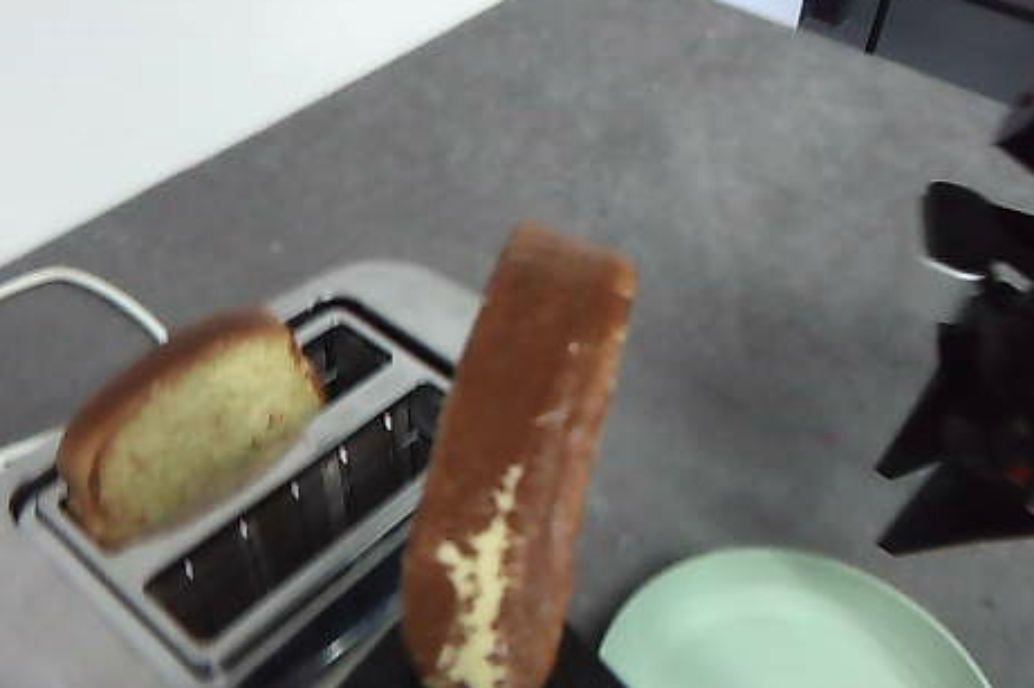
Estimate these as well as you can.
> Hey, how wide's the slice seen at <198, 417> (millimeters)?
61 millimeters wide.
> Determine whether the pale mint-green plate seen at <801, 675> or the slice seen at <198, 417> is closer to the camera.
The slice sits closer.
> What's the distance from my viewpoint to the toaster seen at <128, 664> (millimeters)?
Roughly 333 millimeters.
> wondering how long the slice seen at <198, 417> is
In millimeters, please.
Estimated 100 millimeters.
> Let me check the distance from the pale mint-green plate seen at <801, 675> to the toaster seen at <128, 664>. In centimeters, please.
Just about 35.0 centimeters.
